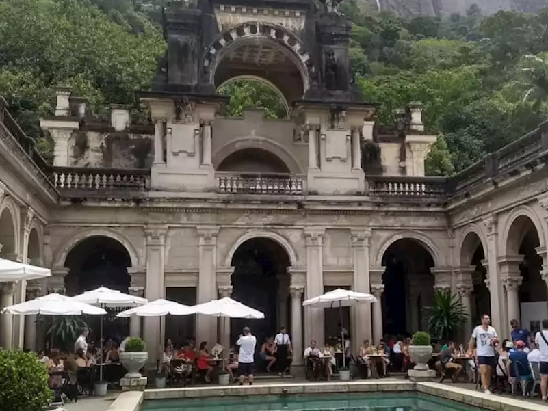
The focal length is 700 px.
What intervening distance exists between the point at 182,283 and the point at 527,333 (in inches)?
388

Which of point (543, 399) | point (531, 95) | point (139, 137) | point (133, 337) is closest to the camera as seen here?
point (543, 399)

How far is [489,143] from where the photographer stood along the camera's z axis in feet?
136

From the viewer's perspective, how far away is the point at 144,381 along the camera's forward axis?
15.9 metres

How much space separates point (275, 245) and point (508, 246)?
7962 millimetres

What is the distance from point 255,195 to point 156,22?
50.4 m

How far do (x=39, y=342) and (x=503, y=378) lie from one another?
1190cm

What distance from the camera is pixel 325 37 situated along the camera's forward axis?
22120 millimetres

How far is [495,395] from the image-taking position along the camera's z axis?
43.3 feet

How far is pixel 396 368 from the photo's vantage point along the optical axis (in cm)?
2010

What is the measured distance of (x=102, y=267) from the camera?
2338 centimetres

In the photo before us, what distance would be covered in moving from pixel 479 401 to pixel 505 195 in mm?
6975

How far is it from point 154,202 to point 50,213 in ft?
9.20

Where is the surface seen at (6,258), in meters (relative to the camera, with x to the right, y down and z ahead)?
(-5.82, 1.17, 15.68)

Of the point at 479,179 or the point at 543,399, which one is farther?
the point at 479,179

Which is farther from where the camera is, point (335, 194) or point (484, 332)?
point (335, 194)

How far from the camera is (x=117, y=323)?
2245cm

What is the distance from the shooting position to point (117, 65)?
4296cm

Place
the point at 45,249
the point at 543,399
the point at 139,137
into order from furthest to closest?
the point at 139,137
the point at 45,249
the point at 543,399

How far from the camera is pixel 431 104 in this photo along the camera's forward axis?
45.5 m

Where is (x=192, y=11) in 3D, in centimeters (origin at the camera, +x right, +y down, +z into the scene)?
(-246, -588, 2162)

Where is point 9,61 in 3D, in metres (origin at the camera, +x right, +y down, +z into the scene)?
(-15.49, -8.42, 42.35)
